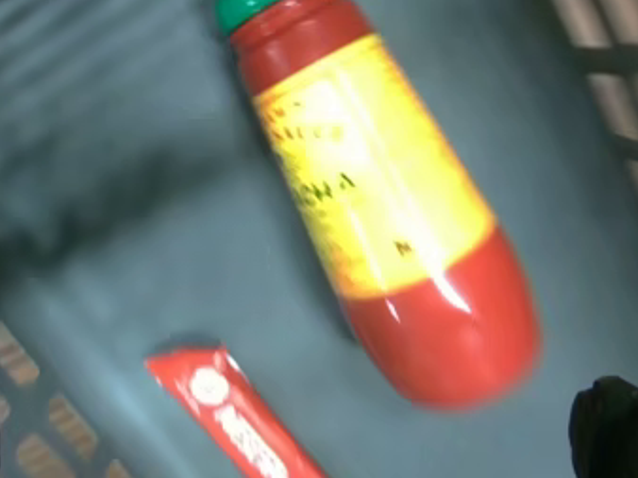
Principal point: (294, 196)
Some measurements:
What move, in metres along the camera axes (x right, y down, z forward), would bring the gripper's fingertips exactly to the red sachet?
(-0.038, 0.038, 0.155)

